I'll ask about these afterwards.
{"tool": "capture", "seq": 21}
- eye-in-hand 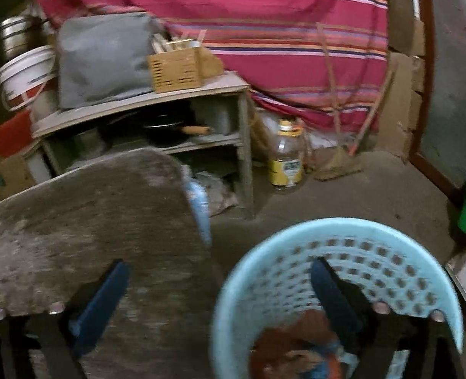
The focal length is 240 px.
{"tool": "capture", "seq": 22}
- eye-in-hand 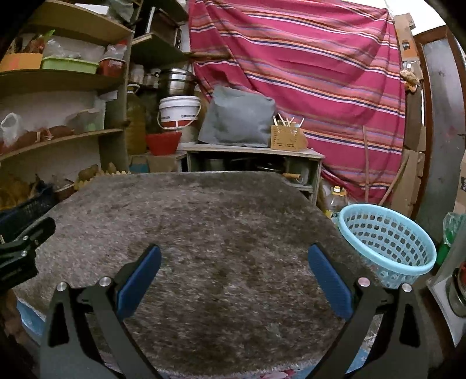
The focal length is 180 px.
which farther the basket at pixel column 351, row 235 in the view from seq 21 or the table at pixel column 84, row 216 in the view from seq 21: the table
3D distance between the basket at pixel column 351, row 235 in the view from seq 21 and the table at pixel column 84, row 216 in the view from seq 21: 0.364 m
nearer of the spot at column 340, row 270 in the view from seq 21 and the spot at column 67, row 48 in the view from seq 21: the spot at column 340, row 270 in the view from seq 21
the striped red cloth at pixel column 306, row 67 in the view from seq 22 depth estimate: 1.010 m
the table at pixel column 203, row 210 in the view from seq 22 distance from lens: 0.364 m
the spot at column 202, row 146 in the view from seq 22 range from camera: 1.060 m
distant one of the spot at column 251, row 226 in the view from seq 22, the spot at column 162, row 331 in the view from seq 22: the spot at column 251, row 226 in the view from seq 22
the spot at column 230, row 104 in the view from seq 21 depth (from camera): 0.741 m
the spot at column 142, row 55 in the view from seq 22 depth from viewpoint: 0.868 m
